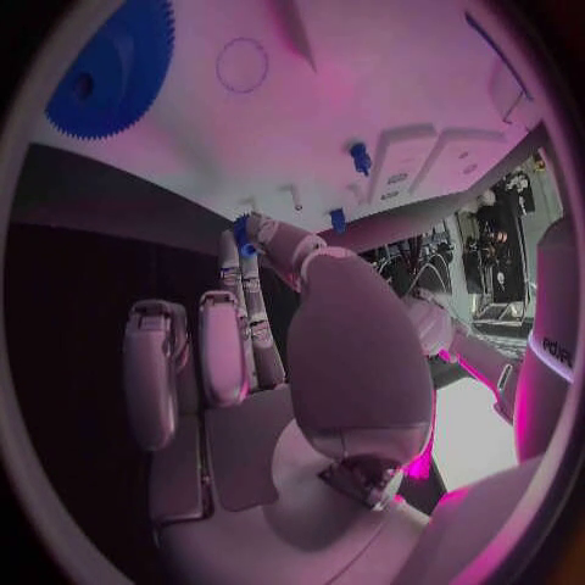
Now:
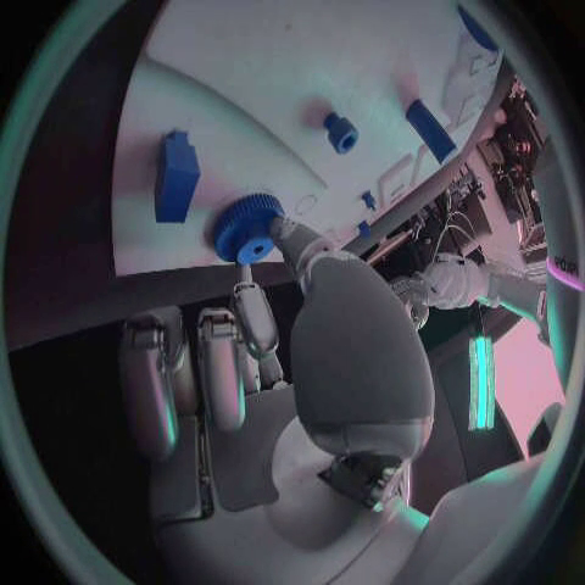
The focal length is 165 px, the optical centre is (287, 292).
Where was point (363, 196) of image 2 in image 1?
[354, 151]
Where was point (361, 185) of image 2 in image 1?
[357, 121]
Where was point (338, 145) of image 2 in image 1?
moved
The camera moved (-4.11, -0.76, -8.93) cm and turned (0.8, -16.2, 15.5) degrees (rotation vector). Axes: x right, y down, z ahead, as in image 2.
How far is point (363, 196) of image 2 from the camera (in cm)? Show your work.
In image 1: (354, 151)
Lens distortion: too large to triangulate
Depth by eye: about 18.3 cm
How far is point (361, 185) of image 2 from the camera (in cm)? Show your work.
In image 1: (357, 121)
Lens distortion: too large to triangulate
Depth by eye: about 16.2 cm
